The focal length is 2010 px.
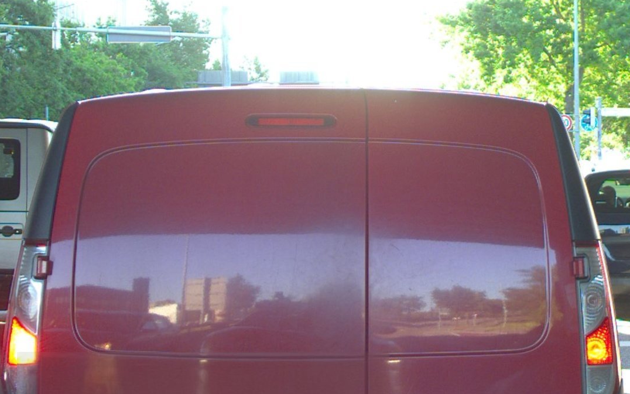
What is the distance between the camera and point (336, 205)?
5.10m

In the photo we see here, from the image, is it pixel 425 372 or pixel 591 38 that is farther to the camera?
pixel 591 38

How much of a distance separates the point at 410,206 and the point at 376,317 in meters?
0.29

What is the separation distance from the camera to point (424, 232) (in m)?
5.10

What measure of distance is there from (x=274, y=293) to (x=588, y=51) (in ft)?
228

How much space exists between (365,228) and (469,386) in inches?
19.0

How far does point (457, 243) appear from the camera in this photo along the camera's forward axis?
5106 mm

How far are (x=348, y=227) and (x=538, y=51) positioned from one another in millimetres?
71064

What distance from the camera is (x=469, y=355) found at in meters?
5.05

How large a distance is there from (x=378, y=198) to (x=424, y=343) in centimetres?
38

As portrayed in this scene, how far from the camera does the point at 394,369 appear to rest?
5.02 meters

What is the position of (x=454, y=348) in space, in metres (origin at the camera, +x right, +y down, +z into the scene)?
(0.35, 0.38, 5.08)

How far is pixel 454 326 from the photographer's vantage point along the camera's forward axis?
199 inches

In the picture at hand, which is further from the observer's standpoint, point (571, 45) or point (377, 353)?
point (571, 45)

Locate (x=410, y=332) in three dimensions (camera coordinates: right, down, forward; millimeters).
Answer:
(240, 342, 5069)

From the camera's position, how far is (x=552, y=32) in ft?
241

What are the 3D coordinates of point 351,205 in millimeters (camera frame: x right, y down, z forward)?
(93, 22, 5106)

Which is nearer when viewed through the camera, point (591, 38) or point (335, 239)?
point (335, 239)

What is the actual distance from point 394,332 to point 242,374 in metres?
0.40

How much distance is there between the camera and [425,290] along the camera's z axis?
5.07m

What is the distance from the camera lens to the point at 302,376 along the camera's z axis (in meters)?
5.07
